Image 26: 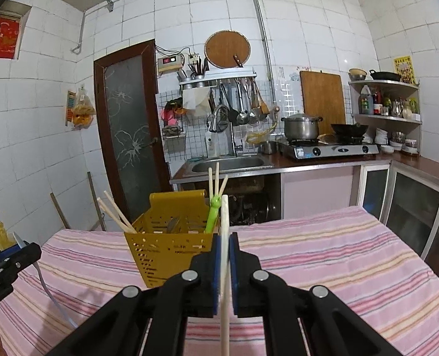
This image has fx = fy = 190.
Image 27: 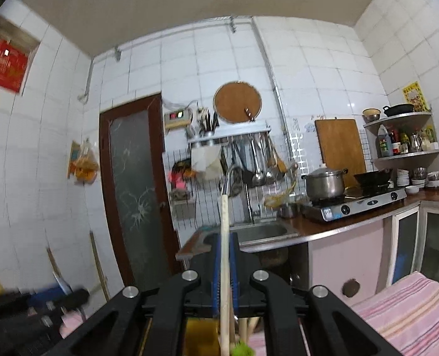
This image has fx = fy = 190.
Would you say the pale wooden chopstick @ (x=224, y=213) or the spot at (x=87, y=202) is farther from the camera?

The spot at (x=87, y=202)

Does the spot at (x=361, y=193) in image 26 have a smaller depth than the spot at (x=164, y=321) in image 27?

Nope

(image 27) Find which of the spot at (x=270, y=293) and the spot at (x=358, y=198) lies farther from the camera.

The spot at (x=358, y=198)

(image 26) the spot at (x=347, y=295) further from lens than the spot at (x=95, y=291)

Nope

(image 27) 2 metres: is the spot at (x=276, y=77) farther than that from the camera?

Nope

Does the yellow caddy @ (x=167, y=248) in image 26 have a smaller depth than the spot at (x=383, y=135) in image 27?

Yep

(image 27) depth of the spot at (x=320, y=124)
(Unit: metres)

1.347 metres

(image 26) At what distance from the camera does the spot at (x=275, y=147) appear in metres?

1.440 metres

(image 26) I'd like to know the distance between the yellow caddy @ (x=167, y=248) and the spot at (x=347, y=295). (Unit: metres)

0.304 metres

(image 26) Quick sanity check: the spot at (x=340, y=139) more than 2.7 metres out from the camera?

Nope

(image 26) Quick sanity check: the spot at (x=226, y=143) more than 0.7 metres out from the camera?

Yep

